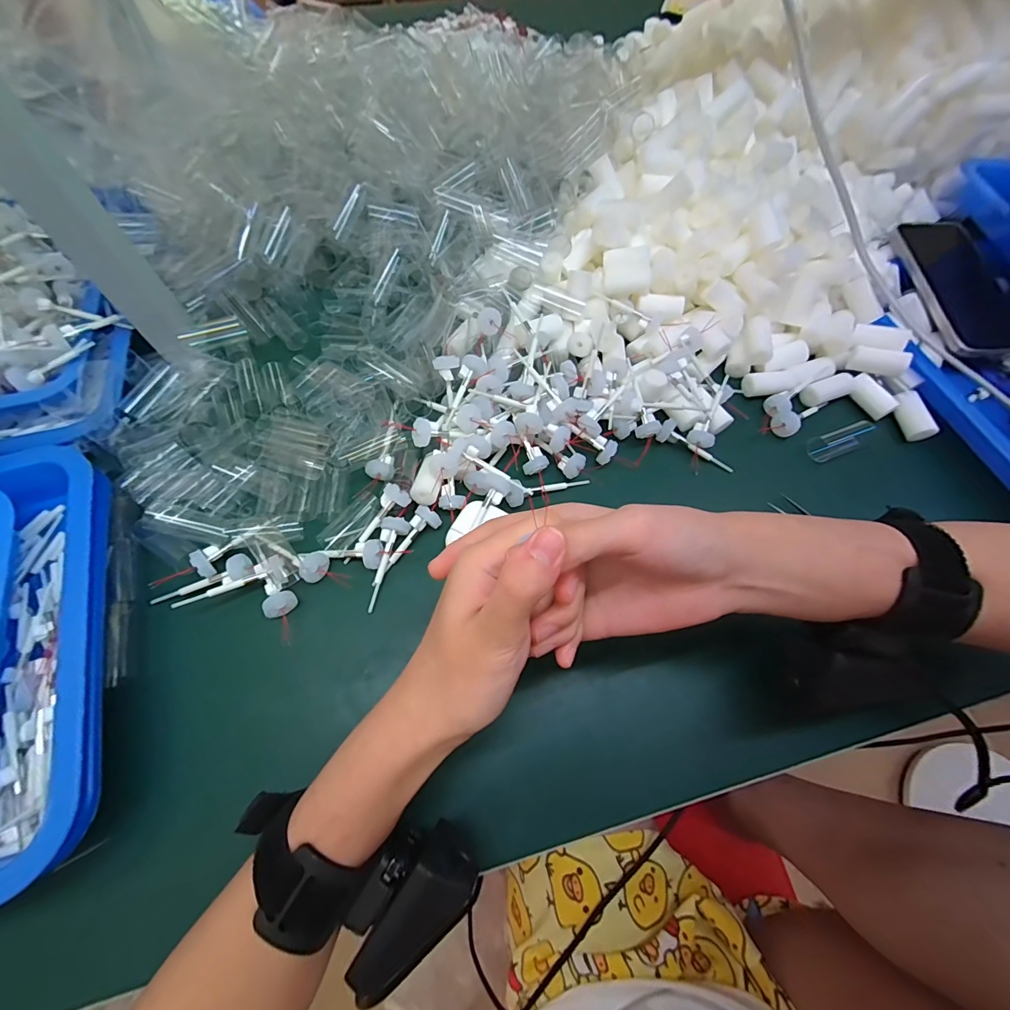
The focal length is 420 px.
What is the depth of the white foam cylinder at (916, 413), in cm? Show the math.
Edge pixels: (901, 392), (925, 440)
Physical size ≈ 4.6 cm
Size in pixels = √((925 − 901)² + (440 − 392)²) = 54 px
Distance from the camera = focal length × physical size ÷ size in pixels = 420 × 4.6 ÷ 54 = 35.8 cm
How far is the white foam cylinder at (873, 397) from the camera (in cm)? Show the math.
Edge pixels: (854, 377), (892, 413)
Physical size ≈ 4.5 cm
Size in pixels = √((892 − 854)² + (413 − 377)²) = 52 px
Distance from the camera = focal length × physical size ÷ size in pixels = 420 × 4.5 ÷ 52 = 36.3 cm
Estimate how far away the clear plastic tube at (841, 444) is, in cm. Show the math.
Edge pixels: (807, 454), (876, 427)
Physical size ≈ 6.3 cm
Size in pixels = √((876 − 807)² + (454 − 427)²) = 74 px
Distance from the camera = focal length × physical size ÷ size in pixels = 420 × 6.3 ÷ 74 = 35.8 cm
